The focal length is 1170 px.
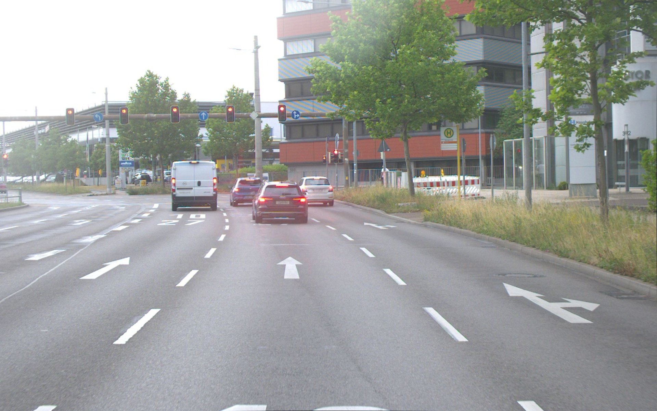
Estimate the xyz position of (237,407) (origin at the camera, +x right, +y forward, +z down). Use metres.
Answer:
(-0.62, 8.14, 1.42)

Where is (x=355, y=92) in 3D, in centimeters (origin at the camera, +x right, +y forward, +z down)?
(128, 5100, -468)

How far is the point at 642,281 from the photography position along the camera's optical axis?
17165 millimetres

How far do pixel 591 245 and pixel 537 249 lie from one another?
3100mm

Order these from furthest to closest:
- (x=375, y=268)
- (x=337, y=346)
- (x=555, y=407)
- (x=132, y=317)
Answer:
(x=375, y=268) > (x=132, y=317) > (x=337, y=346) > (x=555, y=407)

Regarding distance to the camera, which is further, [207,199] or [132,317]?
[207,199]

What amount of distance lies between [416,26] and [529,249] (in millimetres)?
27555

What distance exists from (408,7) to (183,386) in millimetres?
43415

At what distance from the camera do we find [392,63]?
50247 millimetres

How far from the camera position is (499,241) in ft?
94.0

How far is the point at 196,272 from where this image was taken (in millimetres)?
19791

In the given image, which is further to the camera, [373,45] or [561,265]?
[373,45]

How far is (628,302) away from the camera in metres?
15.8

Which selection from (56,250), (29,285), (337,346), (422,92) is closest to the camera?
(337,346)

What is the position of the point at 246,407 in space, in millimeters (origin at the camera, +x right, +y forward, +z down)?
(-555, 8115, 1417)

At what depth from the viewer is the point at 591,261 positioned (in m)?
20.5

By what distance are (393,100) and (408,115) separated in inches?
60.3

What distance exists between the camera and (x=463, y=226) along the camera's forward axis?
34.9 m

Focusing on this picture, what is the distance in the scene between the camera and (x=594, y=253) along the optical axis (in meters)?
21.3

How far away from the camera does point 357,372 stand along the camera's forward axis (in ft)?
32.3

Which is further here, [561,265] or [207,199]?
[207,199]

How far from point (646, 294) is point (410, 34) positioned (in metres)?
36.6

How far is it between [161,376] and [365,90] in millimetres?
41281
